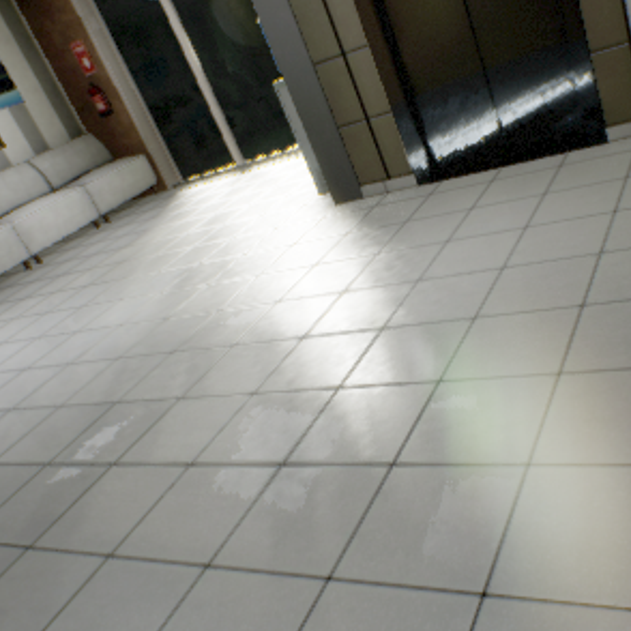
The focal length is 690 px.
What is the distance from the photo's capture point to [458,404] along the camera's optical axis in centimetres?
256

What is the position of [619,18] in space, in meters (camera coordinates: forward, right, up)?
(4.20, 1.93, 1.88)

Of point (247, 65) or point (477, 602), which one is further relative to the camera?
point (247, 65)

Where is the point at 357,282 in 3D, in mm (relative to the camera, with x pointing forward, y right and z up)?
(4129, 271, 196)

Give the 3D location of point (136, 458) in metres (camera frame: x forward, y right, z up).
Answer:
(3.26, -0.80, -0.66)

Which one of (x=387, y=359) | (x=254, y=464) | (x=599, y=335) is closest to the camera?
(x=599, y=335)

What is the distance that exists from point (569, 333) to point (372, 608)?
139 cm

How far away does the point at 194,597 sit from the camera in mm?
2230

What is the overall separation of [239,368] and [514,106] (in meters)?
2.86

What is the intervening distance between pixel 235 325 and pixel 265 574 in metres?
2.28

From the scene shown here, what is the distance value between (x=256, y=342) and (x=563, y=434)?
2.11 meters

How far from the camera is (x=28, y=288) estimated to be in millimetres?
7877

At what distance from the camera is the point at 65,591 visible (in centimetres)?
256

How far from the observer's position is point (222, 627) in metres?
2.06

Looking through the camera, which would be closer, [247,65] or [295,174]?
[295,174]

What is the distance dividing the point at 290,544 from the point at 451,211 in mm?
2943

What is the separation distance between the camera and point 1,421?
4430mm

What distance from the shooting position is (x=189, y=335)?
14.6 ft

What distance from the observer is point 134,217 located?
9470 millimetres

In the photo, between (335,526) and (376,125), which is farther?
(376,125)

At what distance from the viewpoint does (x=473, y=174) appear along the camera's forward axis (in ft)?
17.0

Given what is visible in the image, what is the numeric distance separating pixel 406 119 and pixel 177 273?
230 cm

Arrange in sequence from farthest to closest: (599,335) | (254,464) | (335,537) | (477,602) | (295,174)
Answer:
(295,174) → (254,464) → (599,335) → (335,537) → (477,602)
